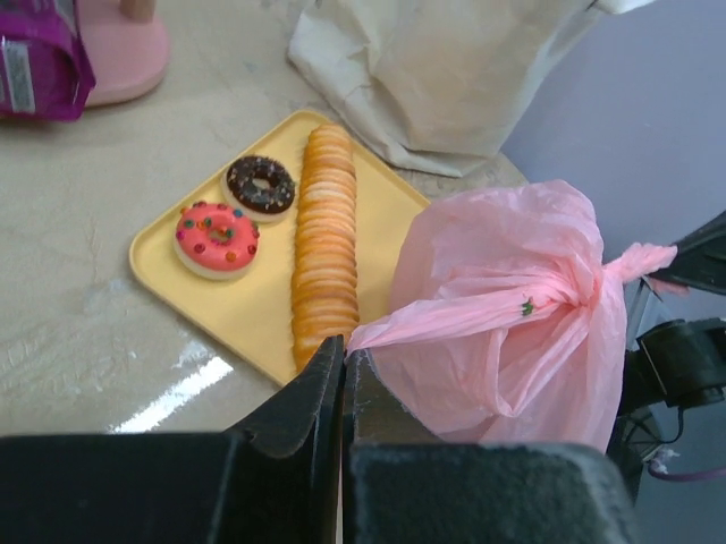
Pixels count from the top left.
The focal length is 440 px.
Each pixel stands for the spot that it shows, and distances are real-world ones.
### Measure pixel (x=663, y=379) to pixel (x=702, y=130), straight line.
38.1 cm or so.

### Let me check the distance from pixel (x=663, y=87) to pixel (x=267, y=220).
It's about 59.0 cm.

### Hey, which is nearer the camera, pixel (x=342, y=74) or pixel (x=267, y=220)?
Closer: pixel (x=267, y=220)

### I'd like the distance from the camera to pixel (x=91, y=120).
Estimated at 38.9 cm.

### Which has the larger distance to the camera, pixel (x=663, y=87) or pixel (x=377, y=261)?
Probably pixel (x=663, y=87).

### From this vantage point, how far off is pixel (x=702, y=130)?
Its depth is about 61.4 cm.

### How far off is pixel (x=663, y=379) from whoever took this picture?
About 46.4 cm.

